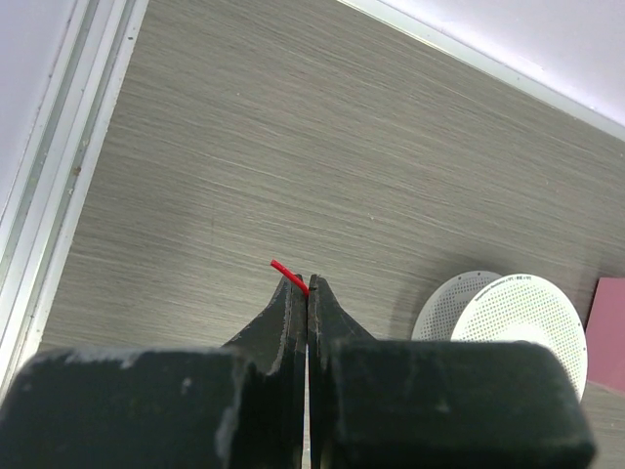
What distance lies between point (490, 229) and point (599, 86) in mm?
260

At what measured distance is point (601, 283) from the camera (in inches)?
21.12

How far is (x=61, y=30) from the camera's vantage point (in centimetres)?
35.4

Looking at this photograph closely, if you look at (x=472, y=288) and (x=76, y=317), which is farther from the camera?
(x=472, y=288)

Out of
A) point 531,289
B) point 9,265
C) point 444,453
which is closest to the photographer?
point 444,453

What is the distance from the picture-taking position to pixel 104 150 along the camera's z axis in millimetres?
350

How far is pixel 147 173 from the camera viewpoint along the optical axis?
0.361 meters

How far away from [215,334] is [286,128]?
8.78 inches

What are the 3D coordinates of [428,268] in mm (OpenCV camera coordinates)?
(136, 38, 455)

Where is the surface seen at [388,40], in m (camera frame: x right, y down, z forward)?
(0.088, -0.231, 0.450)

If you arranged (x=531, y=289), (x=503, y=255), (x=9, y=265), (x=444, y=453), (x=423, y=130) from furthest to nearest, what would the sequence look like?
(x=503, y=255)
(x=423, y=130)
(x=531, y=289)
(x=9, y=265)
(x=444, y=453)

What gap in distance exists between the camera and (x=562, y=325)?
0.431 metres

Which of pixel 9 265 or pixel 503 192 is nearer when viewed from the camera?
pixel 9 265

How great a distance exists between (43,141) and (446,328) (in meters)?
0.466

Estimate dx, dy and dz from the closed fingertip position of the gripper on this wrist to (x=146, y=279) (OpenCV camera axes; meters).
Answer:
(-0.152, 0.022, 0.207)

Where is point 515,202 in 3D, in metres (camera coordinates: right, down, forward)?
(0.266, -0.044, 0.501)

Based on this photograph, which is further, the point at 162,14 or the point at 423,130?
the point at 423,130

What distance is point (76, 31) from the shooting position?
0.363 metres

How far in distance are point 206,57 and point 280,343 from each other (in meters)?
0.376

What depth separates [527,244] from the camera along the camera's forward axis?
0.506m

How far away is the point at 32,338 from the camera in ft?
1.074

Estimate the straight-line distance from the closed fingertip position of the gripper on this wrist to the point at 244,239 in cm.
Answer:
24.7

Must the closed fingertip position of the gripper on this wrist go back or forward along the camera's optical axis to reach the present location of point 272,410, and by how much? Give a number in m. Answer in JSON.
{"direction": "back", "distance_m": 0.098}

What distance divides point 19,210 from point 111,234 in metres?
0.083

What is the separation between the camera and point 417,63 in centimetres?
46.2

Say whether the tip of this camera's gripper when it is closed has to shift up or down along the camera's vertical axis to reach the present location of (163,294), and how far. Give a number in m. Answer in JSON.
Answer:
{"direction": "down", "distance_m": 0.037}

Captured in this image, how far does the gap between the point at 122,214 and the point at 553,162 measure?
1.786ft
